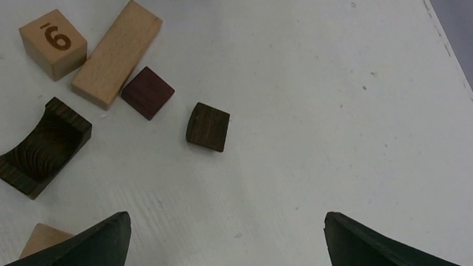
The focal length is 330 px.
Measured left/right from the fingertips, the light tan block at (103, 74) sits 9.3 cm to the left.
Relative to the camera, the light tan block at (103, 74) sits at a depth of 23.7 cm.
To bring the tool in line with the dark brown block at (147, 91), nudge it left.
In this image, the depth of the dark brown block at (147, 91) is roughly 25.0 cm.
